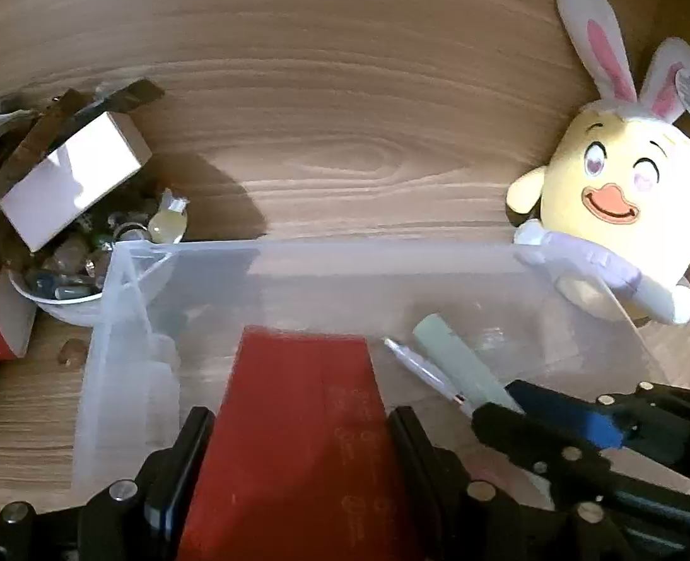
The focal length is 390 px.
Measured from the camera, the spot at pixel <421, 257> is 0.19 m away.
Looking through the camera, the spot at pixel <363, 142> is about 0.27 m away.
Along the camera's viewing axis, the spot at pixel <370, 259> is 0.18 m out.
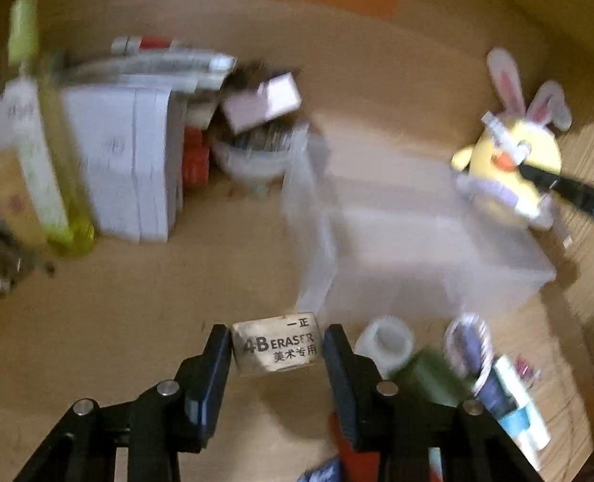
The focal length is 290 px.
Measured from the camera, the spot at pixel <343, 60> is 0.31 m away.
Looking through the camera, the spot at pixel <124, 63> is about 0.18 m away.
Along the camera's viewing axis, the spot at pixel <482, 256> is 0.32 m out.
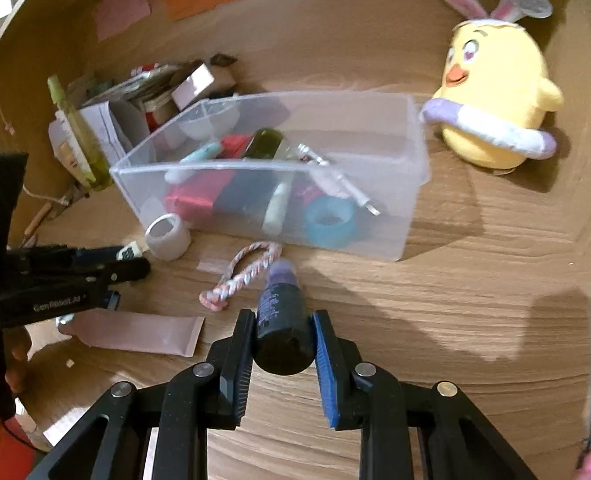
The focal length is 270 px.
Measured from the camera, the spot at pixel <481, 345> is 0.13 m away.
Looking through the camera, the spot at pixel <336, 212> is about 0.17 m away.
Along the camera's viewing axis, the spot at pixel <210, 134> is 0.33 m out.
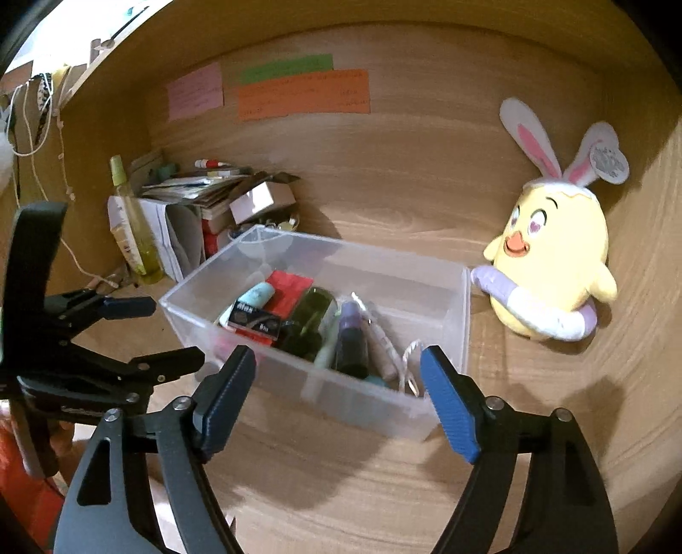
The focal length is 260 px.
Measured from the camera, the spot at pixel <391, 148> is 0.31 m away.
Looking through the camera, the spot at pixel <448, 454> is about 0.16 m away.
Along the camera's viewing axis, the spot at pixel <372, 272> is 0.29 m out.
